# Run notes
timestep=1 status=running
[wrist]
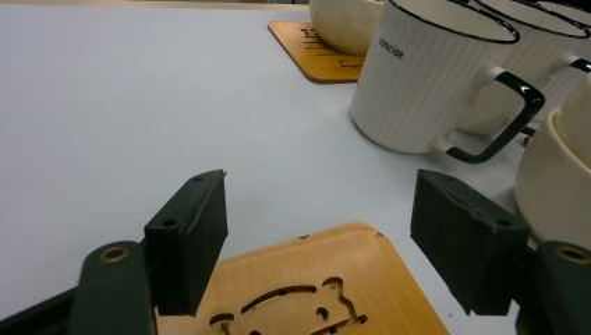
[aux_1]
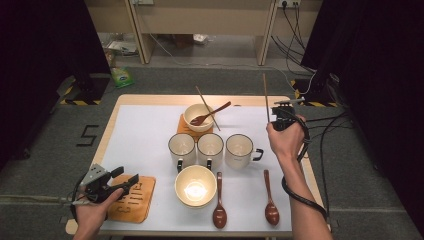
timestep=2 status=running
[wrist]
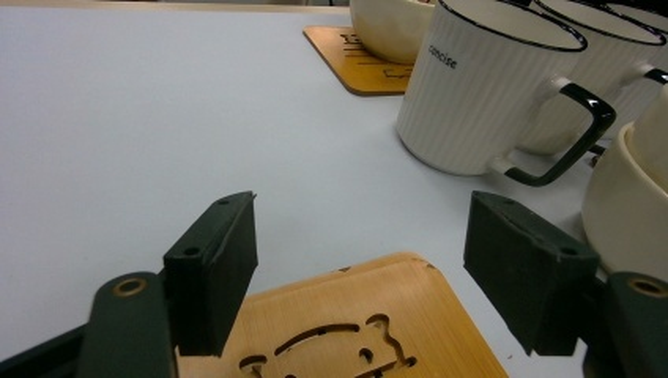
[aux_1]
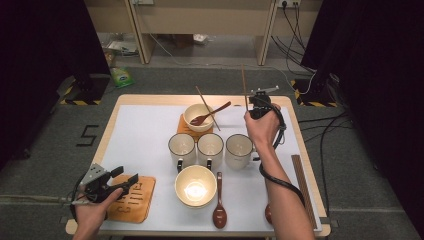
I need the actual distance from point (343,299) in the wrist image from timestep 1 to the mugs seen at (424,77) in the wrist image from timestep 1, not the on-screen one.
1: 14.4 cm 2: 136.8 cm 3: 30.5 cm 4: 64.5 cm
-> 1
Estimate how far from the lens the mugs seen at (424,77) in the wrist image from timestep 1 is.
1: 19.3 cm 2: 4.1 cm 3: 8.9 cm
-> 1
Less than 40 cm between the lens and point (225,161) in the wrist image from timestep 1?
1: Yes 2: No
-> 1
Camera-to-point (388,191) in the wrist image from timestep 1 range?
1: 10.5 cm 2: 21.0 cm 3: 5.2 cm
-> 2
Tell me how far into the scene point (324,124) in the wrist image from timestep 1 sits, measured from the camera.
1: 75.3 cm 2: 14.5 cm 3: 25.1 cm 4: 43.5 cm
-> 3
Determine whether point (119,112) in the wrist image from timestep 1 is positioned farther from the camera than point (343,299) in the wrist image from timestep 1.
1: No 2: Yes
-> 2
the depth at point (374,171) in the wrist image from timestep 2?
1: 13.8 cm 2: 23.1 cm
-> 2
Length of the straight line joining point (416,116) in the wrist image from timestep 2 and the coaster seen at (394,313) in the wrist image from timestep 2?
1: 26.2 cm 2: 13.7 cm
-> 2
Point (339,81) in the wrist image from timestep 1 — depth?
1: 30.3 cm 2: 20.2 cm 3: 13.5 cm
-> 1
